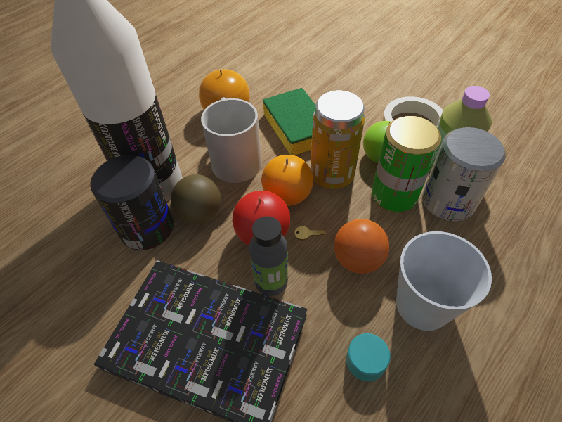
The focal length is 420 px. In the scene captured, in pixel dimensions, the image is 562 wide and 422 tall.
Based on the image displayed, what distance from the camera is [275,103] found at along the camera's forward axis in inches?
26.80

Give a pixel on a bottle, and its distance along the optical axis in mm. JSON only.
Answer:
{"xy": [269, 257], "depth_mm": 441}

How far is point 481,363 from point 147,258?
42.0cm

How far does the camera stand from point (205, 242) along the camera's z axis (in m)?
0.56

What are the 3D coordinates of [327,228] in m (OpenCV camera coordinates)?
(0.063, 0.024, 0.568)

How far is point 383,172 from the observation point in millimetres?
540

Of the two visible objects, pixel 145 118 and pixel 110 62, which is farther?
pixel 145 118

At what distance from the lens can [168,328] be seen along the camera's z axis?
0.47m

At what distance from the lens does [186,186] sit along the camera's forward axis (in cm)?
53.2

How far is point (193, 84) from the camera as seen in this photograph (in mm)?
768

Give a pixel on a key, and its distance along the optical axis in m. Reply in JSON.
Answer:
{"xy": [307, 233], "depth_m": 0.561}

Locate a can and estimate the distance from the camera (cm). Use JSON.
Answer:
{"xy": [404, 162], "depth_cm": 50.2}

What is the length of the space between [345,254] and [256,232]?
0.402ft

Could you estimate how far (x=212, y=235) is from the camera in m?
0.57

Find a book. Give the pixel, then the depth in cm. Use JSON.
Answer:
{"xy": [206, 344], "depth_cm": 45.8}

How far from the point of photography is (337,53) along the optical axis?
0.82m

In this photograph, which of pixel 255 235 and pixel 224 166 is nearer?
pixel 255 235

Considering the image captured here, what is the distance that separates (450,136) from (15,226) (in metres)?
0.60

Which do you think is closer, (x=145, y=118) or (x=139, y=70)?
(x=139, y=70)

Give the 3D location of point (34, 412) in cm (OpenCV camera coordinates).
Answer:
(-25.9, 21.1, 43.7)

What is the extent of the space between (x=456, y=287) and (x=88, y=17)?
47.9cm
